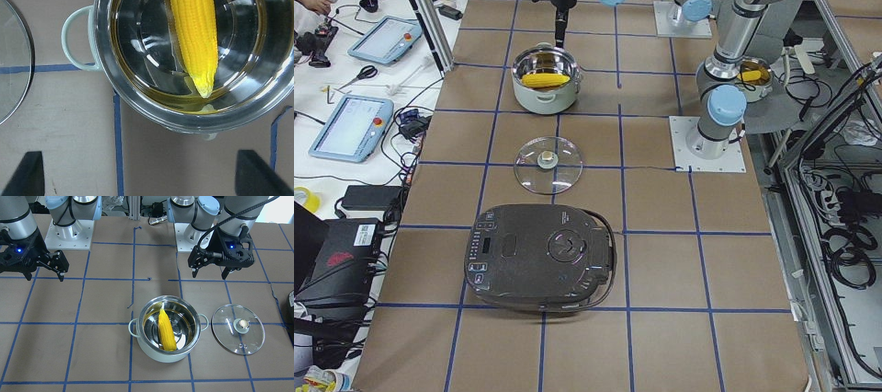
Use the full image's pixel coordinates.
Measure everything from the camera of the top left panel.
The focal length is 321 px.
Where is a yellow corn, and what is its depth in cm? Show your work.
Position in the image: (193, 14)
Opposite edges: (174, 23), (215, 16)
Size in pixels = √((215 − 174)² + (23 − 16)²) = 42 px
Physical size ≈ 4.7 cm
Distance from the camera = focal length × physical size / size in pixels = 321 × 4.7 / 42 = 35.9 cm
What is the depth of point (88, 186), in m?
0.497
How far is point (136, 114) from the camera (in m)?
0.482
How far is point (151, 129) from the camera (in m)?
0.486
